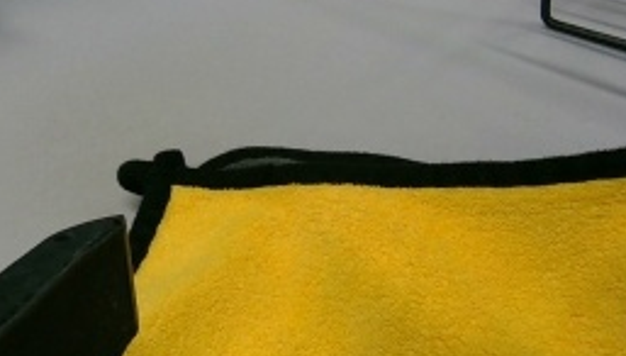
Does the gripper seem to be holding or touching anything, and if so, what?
Perhaps touching the yellow cloth's edge
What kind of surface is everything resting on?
Things are resting on a plain, pale grey surface.
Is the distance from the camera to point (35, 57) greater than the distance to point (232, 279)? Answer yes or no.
Yes
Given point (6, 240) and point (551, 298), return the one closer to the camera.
Point (551, 298)
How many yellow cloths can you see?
There is one yellow cloth.
